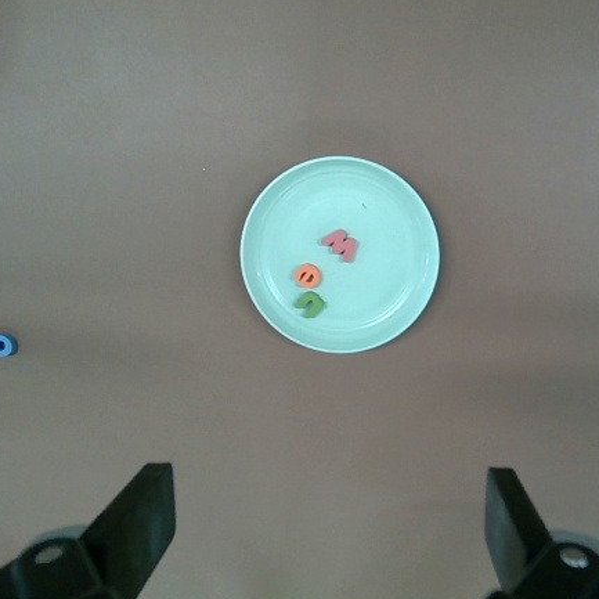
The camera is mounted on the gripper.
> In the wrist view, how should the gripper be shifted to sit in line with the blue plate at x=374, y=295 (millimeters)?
19 millimeters to the right and 2 millimeters up
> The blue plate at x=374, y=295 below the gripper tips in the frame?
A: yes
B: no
B: no
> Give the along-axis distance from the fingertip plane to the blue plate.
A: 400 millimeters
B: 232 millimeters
A: 400 millimeters
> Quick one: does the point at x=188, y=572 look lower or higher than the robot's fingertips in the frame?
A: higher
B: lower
B: lower
